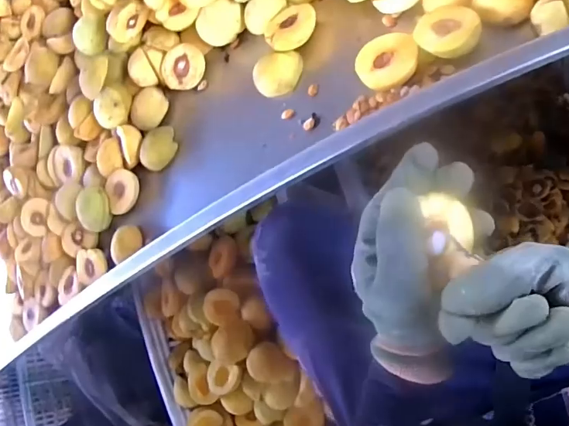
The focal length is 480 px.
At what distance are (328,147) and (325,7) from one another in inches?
8.67

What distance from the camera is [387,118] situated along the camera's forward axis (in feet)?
1.39

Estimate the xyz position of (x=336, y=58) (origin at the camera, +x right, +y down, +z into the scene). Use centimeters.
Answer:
(5.2, -17.9, 53.0)

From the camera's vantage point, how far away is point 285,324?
471 mm

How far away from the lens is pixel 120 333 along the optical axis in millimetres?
1043

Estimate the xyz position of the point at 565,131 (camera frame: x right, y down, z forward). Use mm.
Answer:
(386, -122, 576)

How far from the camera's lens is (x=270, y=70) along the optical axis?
0.54 metres

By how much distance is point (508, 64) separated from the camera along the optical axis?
0.37 meters

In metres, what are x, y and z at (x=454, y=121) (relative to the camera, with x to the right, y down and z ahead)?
(0.249, -0.141, 0.673)

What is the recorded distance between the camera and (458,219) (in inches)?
12.18

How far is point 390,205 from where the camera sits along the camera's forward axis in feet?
1.00

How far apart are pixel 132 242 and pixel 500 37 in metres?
0.51

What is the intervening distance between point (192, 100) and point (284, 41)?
174mm

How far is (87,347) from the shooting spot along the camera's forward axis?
1037mm

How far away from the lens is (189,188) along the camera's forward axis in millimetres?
607
